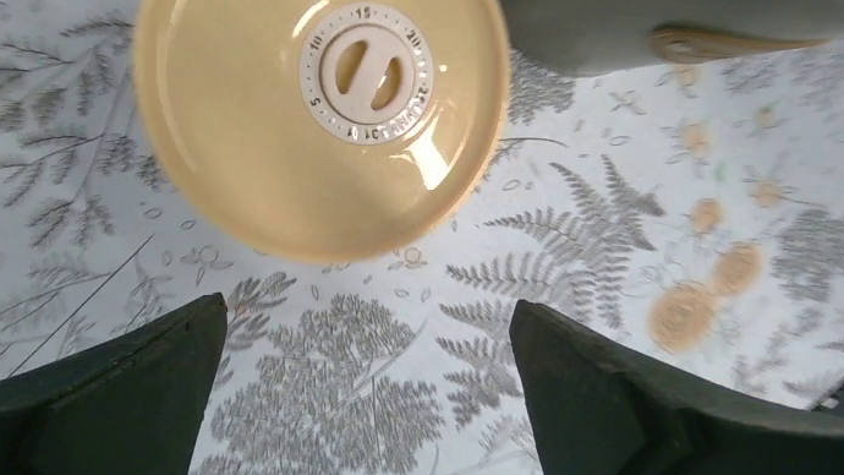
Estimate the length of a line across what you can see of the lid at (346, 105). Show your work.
Physical size ≈ 11.1 cm
Edges: (140, 105), (505, 105)
Apparent size = 505 − 140 = 365 px
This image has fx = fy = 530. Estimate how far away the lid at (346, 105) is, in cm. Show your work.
Depth = focal length × physical size ÷ apparent size = 530 × 11.1 ÷ 365 = 16.1 cm
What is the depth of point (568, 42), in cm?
20.7
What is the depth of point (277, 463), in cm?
26.5
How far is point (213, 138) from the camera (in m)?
0.153
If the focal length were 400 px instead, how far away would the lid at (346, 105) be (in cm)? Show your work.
Depth = focal length × physical size ÷ apparent size = 400 × 11.1 ÷ 365 = 12.2 cm
